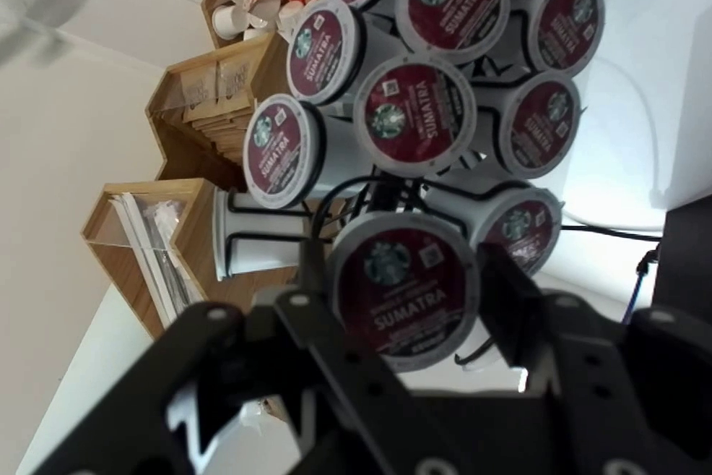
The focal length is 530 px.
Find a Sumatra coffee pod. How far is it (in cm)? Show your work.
Pixel: (404, 294)
Edges: (403, 212), (403, 371)
Apparent span = 371 - 212 = 159 px
Real span ≈ 4.6 cm
Distance from the camera = focal length * real span / apparent span = 530 * 4.6 / 159 = 15.3 cm
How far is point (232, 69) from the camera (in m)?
0.464
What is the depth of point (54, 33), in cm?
63.4
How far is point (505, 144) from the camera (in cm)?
23.4
